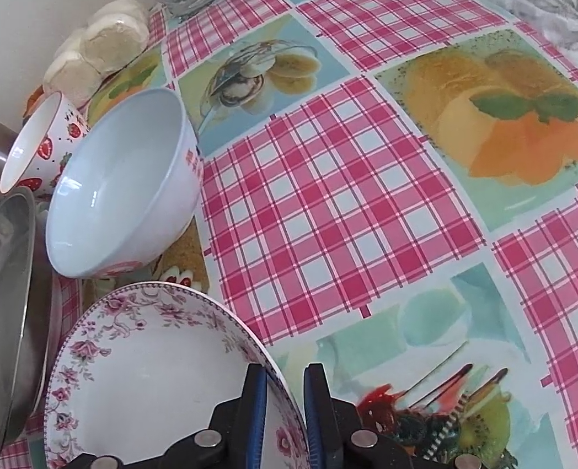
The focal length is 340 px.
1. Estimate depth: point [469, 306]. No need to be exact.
Around 120 millimeters.
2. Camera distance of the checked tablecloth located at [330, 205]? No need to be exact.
Around 162 millimeters.
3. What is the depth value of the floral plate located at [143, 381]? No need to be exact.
Around 156 millimeters.
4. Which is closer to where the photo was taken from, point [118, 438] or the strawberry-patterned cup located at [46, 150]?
Point [118, 438].
